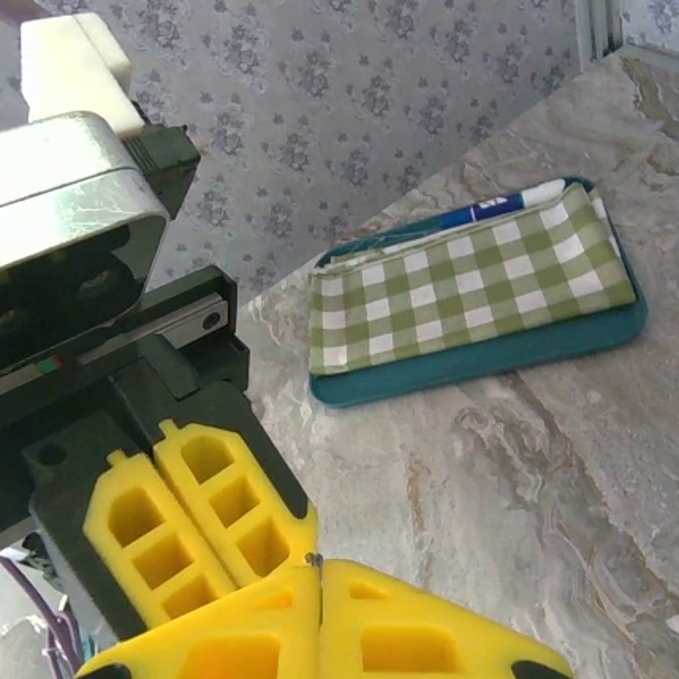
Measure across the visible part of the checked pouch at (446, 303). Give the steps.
True size ≈ 30.2 cm
Opposite edges: (311, 342), (623, 253)
Apparent size = √((623 - 311)² + (342 - 253)²) = 324 px
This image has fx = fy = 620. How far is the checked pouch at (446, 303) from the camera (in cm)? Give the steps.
Distance = focal length × true size / apparent size = 620 × 30.2 / 324 = 57.8 cm
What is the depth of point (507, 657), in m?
0.06
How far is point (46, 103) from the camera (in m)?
0.11
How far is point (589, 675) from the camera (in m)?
0.39
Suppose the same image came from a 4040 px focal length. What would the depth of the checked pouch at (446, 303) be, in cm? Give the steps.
Distance = focal length × true size / apparent size = 4040 × 30.2 / 324 = 376.6 cm
